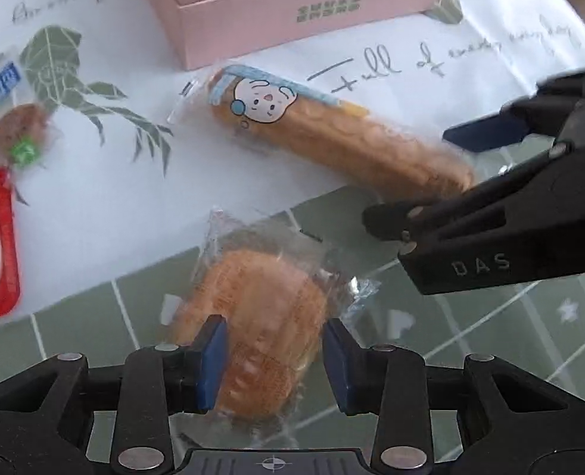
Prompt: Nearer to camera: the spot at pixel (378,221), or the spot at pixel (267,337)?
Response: The spot at pixel (267,337).

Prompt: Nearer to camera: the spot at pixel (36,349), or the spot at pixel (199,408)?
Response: The spot at pixel (199,408).

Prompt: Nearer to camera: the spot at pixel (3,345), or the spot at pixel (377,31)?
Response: The spot at pixel (3,345).

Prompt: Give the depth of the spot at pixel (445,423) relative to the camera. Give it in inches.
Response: Approximately 7.4 inches.

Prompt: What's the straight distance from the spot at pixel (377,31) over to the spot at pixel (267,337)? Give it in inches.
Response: Approximately 9.0 inches.

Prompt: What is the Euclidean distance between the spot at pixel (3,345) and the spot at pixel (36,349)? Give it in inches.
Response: Approximately 0.8 inches.

